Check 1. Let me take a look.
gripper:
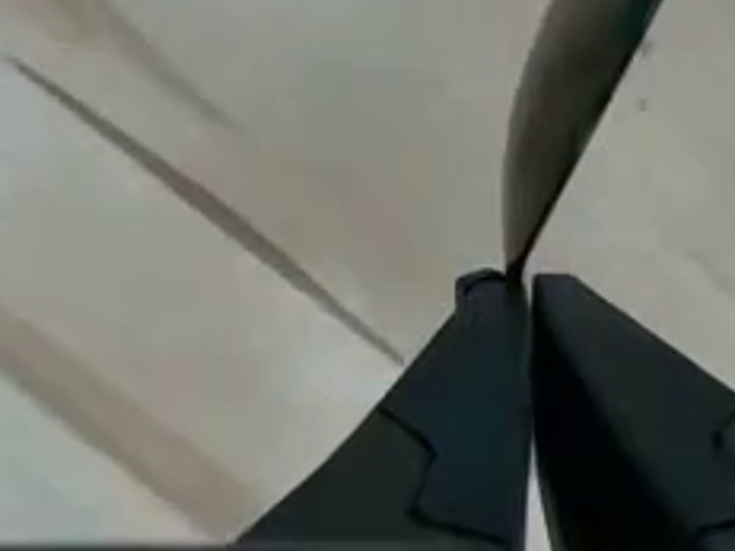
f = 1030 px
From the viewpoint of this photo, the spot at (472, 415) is 8 cm away.
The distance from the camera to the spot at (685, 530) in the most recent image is 6 cm.
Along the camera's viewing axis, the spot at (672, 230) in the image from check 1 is 17 cm out.
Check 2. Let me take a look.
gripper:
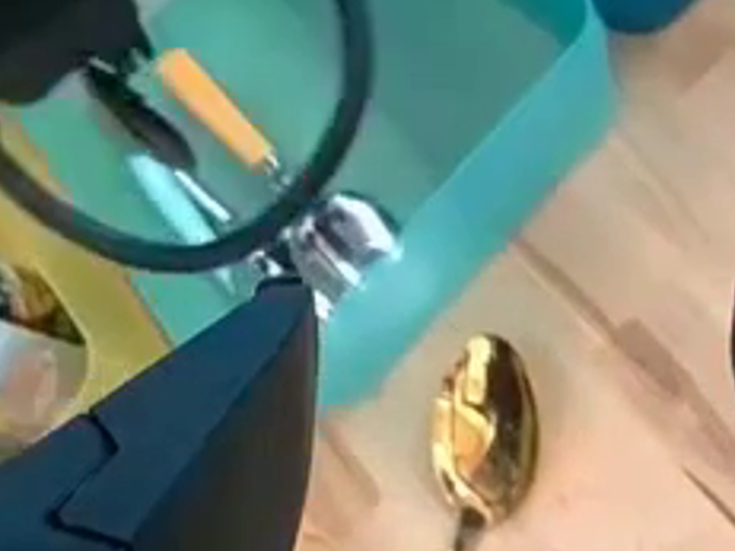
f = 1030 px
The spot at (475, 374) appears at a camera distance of 35 cm.
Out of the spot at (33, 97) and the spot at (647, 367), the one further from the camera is the spot at (647, 367).
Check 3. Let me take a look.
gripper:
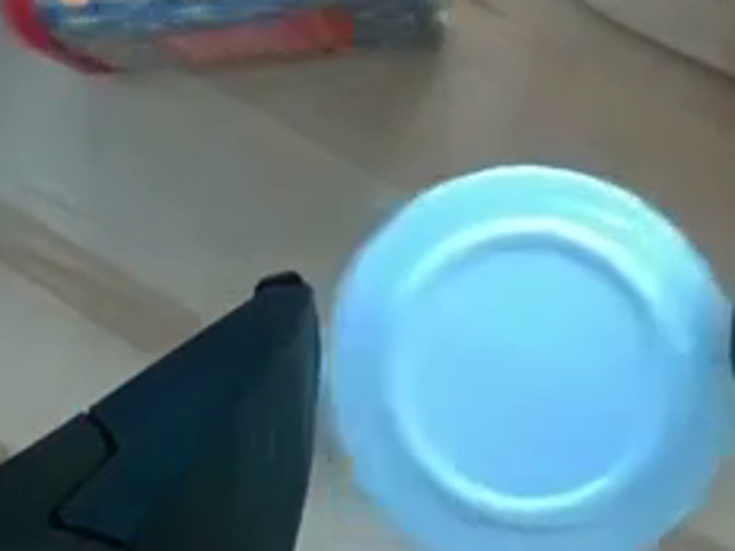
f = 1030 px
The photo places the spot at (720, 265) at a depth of 21 cm.
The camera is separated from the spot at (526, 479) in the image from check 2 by 35 cm.
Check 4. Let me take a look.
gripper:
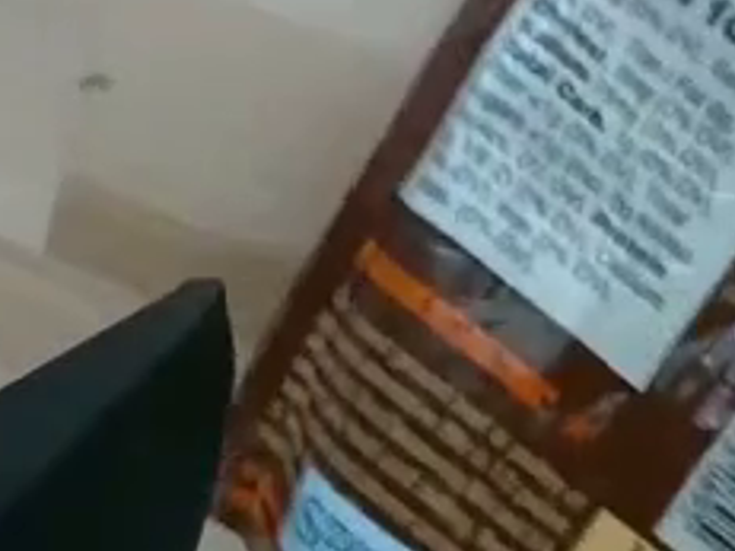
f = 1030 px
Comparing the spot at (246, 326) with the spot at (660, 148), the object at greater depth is the spot at (246, 326).
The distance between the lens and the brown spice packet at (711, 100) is 12 cm.
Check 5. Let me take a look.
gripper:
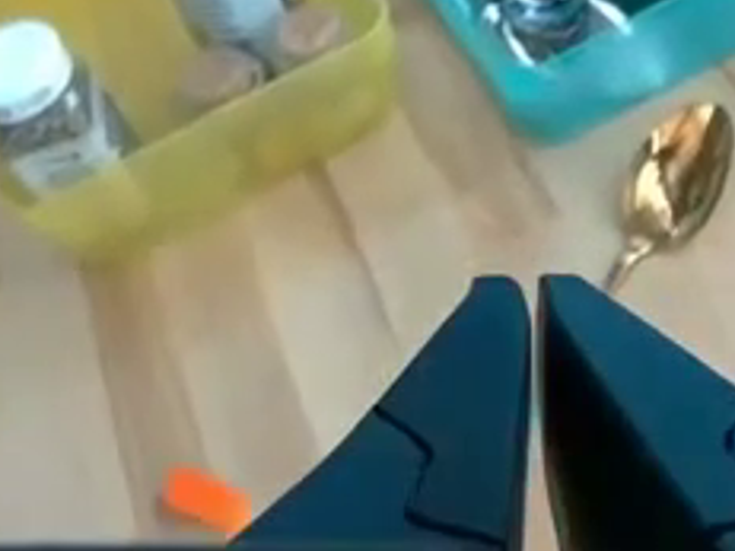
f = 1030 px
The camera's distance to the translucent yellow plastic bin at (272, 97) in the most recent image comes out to 44 cm.
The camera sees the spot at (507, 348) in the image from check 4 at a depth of 12 cm.
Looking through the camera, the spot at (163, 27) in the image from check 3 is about 19 cm away.
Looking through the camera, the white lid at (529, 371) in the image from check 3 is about 11 cm away.
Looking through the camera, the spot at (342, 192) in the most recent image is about 48 cm away.
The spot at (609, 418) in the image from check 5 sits 8 cm from the camera.
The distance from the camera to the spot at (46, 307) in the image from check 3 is 23 cm.
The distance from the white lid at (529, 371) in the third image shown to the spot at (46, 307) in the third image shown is 15 cm.
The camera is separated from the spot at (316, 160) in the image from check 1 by 17 cm.
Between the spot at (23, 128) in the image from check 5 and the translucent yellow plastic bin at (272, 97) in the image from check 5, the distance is 10 cm.
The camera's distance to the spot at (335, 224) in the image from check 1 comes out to 17 cm.
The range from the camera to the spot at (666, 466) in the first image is 7 cm.
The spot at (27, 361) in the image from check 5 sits 48 cm from the camera.
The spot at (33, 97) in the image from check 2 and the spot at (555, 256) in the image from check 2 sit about 19 cm from each other.
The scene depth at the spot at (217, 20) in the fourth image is 14 cm.
